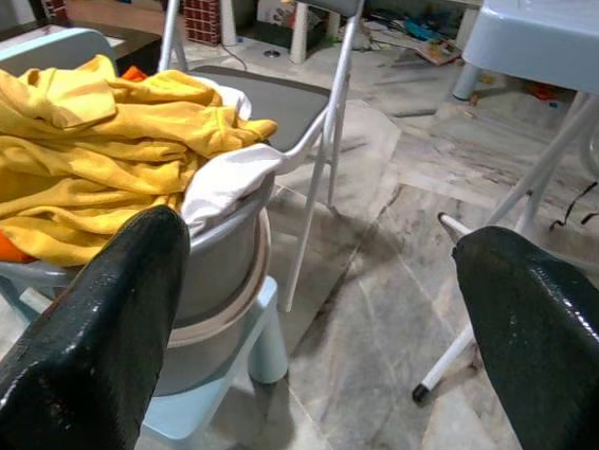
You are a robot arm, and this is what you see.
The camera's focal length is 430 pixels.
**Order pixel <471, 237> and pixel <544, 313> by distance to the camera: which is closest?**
Pixel <544, 313> is closer to the camera.

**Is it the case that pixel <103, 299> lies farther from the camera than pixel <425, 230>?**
No

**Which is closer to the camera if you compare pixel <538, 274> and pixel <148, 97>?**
The closer one is pixel <538, 274>.

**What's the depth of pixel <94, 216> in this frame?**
The depth is 33.4 cm.

